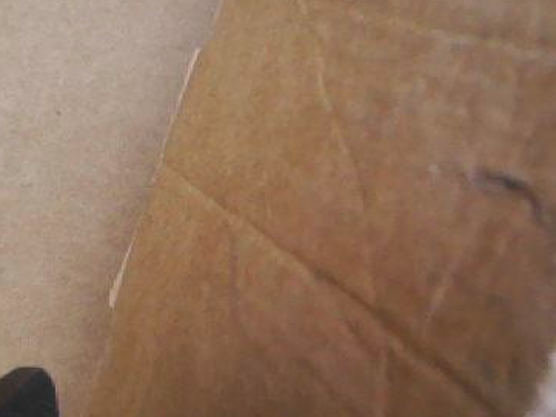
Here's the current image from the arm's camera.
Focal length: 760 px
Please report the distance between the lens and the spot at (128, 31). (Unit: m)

0.189 m.

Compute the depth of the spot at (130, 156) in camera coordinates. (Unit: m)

0.192 m.

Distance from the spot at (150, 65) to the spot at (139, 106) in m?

0.011 m.

